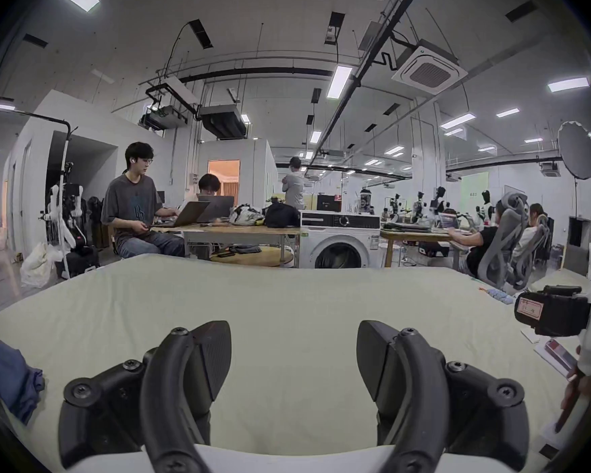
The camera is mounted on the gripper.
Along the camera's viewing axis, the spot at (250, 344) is 0.4 m out.
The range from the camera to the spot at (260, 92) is 5.6 m.
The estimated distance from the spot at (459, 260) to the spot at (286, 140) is 8.3 m.
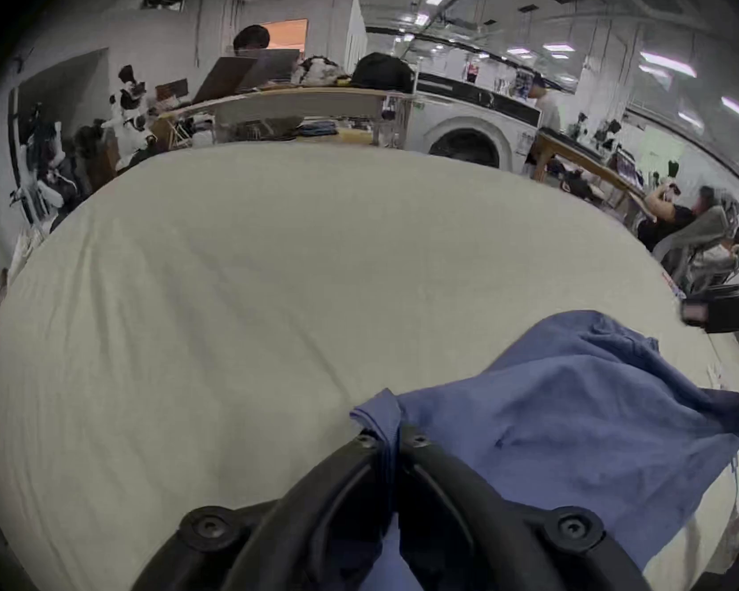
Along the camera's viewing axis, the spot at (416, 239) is 0.3 m out.
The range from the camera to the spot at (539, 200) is 0.6 m.
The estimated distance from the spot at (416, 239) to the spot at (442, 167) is 0.4 m.
